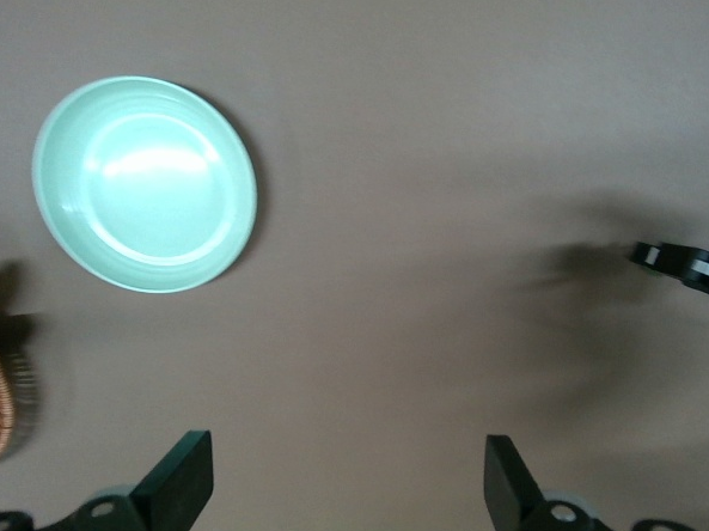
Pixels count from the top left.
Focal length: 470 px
<question>what's the side-to-side gap from the fingers to the mint-green plate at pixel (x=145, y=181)
Roughly is fine.</question>
<answer>Left by 9 in.</answer>
<question>Find the gripper-frame vertical offset from the pointing axis to the mint-green plate. Roughly is fine.</question>
<answer>Up by 5 in.</answer>
<question>How far ahead of your fingertips is the mint-green plate, counting only the way the gripper faces? Roughly is fine.</question>
<answer>Approximately 12 in.</answer>
